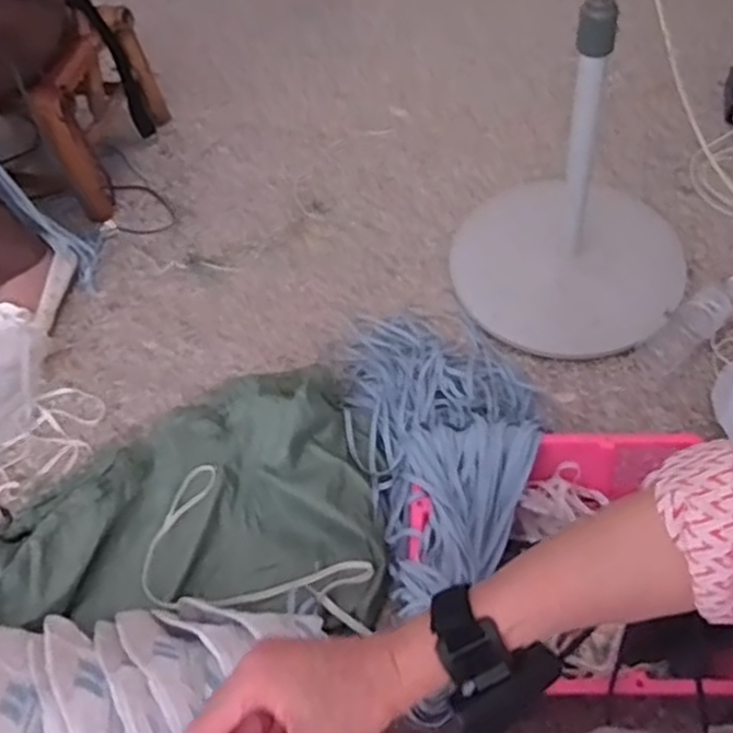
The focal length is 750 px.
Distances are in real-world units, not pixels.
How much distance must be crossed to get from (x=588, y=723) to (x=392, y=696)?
536mm

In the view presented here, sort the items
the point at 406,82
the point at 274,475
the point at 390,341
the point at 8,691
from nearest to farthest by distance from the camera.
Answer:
the point at 8,691 → the point at 274,475 → the point at 390,341 → the point at 406,82

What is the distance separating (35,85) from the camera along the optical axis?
1.270 meters

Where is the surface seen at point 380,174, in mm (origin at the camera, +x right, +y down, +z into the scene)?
(30, -382, 1472)

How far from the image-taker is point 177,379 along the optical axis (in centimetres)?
122.9

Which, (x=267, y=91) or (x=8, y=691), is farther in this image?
(x=267, y=91)

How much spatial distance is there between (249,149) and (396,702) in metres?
1.343

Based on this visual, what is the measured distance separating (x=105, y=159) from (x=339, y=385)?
766 mm

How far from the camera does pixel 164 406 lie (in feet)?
3.954

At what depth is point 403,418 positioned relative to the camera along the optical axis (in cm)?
109.7

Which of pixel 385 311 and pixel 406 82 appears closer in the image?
pixel 385 311

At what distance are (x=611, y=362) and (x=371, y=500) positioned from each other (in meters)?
0.460

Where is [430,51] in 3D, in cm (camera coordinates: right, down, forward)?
(15.7, -76.3, 177.1)

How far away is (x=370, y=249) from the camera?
53.76 inches

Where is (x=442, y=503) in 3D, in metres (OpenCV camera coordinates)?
(0.093, 0.164, 0.902)

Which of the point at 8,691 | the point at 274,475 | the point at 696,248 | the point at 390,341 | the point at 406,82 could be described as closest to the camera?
the point at 8,691

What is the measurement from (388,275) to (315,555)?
522 millimetres

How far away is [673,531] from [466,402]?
27.78 inches

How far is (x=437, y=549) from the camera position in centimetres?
87.1

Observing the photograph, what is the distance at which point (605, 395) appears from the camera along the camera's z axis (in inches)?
44.42

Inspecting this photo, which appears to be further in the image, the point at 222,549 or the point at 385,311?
the point at 385,311

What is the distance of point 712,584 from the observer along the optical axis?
1.233ft

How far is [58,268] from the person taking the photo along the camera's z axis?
1.339 meters
